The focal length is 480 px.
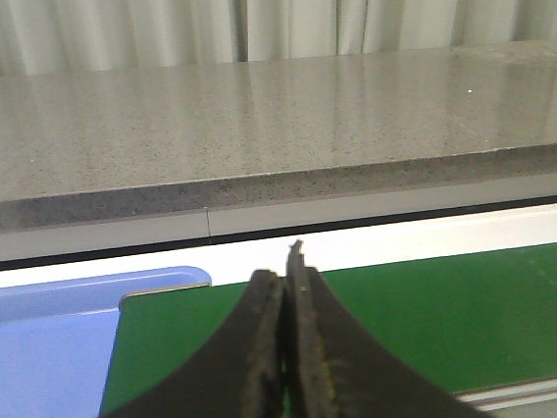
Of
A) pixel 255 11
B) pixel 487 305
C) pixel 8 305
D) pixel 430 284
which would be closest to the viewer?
pixel 487 305

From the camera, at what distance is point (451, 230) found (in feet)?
2.048

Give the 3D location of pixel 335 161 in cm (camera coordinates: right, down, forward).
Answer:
(7.4, -6.1, 61.2)

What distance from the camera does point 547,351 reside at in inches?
14.10

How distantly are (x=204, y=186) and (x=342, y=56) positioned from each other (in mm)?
715

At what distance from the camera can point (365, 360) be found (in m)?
0.076

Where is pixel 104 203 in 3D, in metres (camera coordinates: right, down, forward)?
(-0.207, -0.007, 0.576)

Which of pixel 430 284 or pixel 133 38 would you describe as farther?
pixel 133 38

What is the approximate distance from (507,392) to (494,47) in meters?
0.986

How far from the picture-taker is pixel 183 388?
70mm

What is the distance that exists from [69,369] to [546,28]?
132.9cm

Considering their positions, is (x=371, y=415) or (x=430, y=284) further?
(x=430, y=284)

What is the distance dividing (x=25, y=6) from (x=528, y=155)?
3.368 feet

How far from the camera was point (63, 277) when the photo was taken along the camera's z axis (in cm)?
58.1

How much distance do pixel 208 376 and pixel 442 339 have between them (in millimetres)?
341

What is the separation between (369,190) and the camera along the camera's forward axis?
0.621 m

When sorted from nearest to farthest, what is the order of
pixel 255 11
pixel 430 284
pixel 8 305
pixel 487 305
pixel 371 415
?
pixel 371 415 → pixel 487 305 → pixel 430 284 → pixel 8 305 → pixel 255 11

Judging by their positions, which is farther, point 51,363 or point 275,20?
point 275,20

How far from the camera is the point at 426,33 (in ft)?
3.955

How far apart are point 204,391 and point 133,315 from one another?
37.2cm

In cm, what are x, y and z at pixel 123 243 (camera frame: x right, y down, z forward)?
(-19.8, 4.4, 61.9)

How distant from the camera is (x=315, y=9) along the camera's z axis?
1115 mm

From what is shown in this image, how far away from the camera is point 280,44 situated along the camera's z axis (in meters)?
1.170
